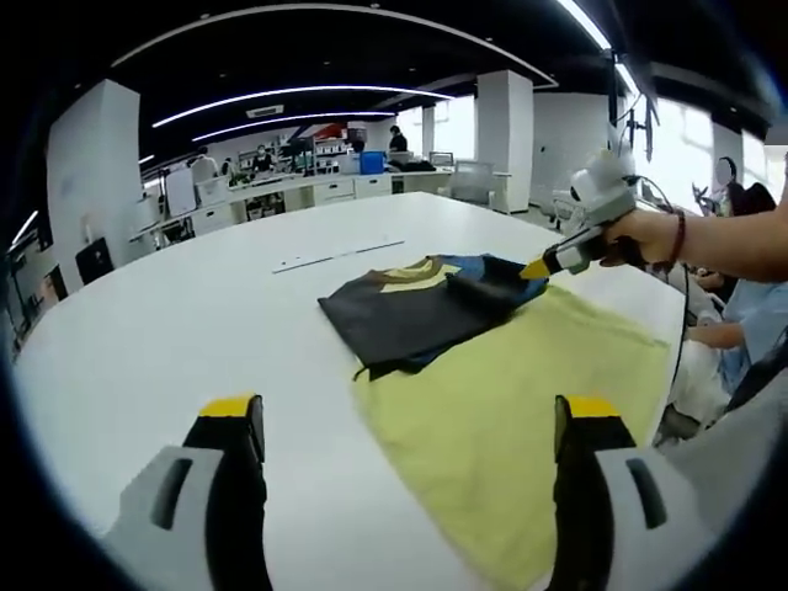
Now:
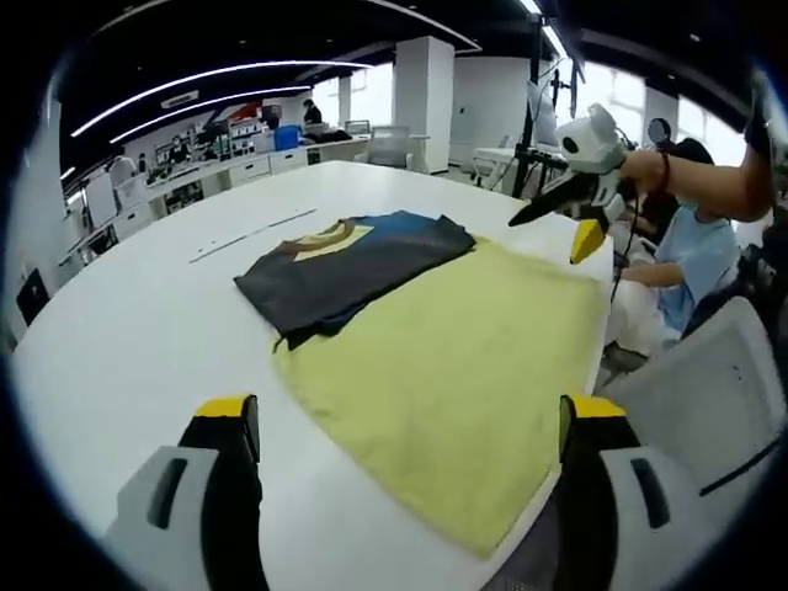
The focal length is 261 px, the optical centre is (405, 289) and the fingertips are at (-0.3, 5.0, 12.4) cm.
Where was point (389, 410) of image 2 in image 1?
[459, 453]
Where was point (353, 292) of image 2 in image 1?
[438, 333]
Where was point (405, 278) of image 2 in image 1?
[490, 325]
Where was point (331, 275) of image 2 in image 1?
[417, 312]
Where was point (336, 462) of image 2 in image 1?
[395, 492]
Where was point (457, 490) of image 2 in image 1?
[503, 534]
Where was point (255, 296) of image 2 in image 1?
[339, 321]
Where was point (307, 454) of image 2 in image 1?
[366, 481]
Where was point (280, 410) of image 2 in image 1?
[352, 438]
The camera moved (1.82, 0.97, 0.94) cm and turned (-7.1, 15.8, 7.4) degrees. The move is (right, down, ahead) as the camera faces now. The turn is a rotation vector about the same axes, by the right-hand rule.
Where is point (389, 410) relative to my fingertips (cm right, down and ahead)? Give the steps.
In image 1: (459, 453)
Lens distortion: too large to triangulate
Estimated depth ≈ 17.9 cm
Right of the camera ≈ -1.2 cm
Down from the camera ≈ 9.0 cm
From the fingertips = (right, down, depth) - fingertips = (-1.2, 9.0, 17.9) - (-0.3, 5.0, 12.4) = (-0.9, 4.0, 5.5) cm
Between the fingers? no
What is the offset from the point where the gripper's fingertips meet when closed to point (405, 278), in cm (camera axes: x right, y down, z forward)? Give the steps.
In image 1: (490, 325)
Lens distortion: too large to triangulate
Estimated depth ≈ 31.3 cm
Right of the camera = (x - centre x) * depth / focal length = (405 - 405) * 31.3 / 261 = 0.0 cm
Down from the camera = (y - centre y) * depth / focal length = (278 - 289) * 31.3 / 261 = -1.3 cm
From the fingertips = (right, down, depth) - fingertips = (0.0, -1.3, 31.3) - (-0.3, 5.0, 12.4) = (0.3, -6.3, 18.9) cm
Between the fingers? no
